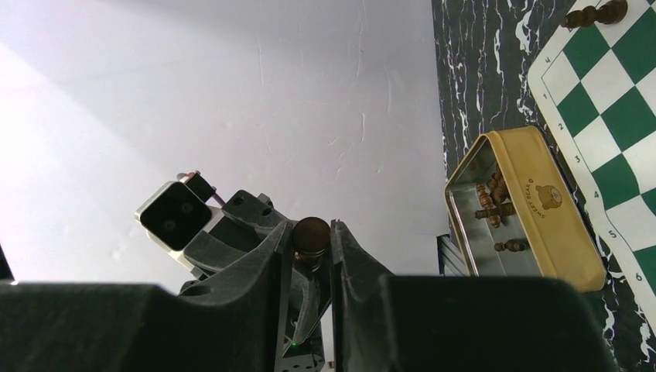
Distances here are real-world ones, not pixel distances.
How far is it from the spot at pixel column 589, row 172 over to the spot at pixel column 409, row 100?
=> I get 16.2 in.
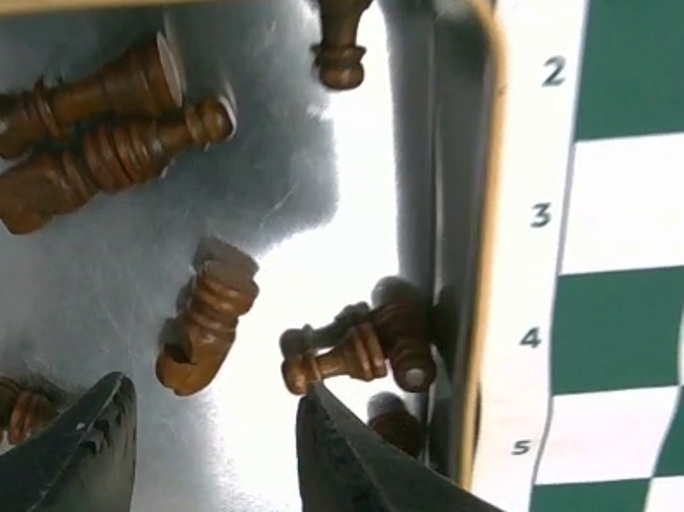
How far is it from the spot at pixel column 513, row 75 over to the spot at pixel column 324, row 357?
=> I get 3.4 in.
